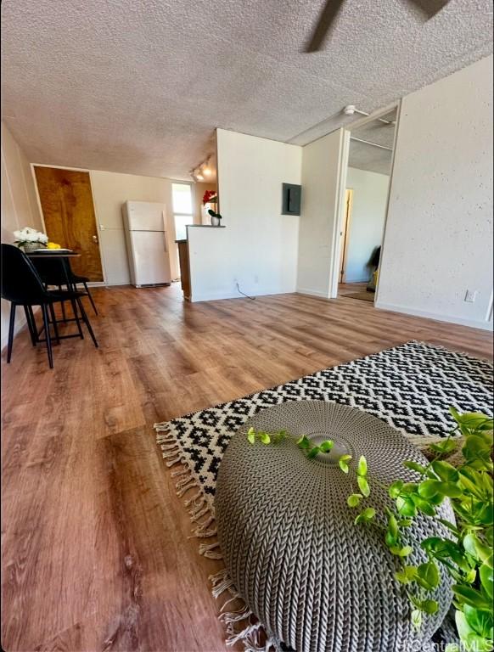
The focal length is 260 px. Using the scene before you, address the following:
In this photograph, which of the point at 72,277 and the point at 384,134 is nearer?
the point at 384,134

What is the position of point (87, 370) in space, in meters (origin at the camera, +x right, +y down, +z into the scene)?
(-0.97, 0.27, 1.59)

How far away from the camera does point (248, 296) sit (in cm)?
404

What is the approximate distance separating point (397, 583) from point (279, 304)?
3.21 m

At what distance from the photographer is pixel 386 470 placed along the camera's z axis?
1.67ft

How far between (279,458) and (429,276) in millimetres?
585

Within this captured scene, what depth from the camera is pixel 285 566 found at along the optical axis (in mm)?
423

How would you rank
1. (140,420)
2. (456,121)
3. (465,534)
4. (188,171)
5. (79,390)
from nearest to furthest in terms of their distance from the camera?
(465,534) → (456,121) → (140,420) → (79,390) → (188,171)

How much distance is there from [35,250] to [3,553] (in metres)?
2.21

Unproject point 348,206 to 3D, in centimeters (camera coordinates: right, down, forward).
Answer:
(188, -221, 489)

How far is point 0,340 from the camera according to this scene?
266 millimetres

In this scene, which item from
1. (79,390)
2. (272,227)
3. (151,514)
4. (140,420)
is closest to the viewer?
(151,514)

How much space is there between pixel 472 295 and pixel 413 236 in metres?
0.32

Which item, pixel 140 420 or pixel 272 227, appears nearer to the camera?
pixel 140 420

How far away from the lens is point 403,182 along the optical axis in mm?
744

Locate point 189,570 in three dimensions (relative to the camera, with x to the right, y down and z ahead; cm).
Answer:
(-13, 57, 61)

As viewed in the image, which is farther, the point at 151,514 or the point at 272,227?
the point at 272,227

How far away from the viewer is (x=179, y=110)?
2.80 metres

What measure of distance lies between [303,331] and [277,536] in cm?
198

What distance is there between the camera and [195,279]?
3625mm

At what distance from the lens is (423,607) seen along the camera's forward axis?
15.3 inches

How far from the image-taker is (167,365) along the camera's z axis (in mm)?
1687

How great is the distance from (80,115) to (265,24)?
218cm
